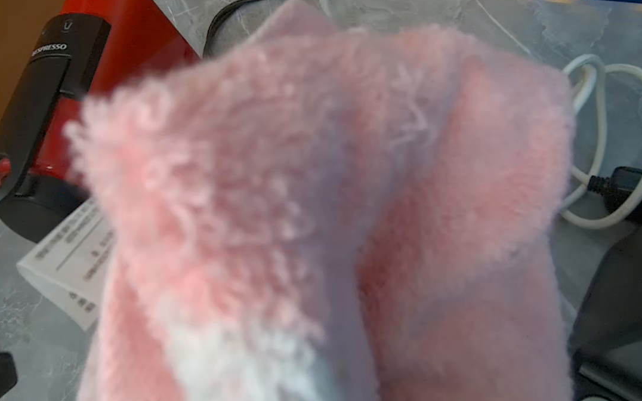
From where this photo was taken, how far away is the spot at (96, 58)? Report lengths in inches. around 11.6in
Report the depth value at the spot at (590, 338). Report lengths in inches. around 10.6in
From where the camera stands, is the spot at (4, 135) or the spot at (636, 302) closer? the spot at (636, 302)
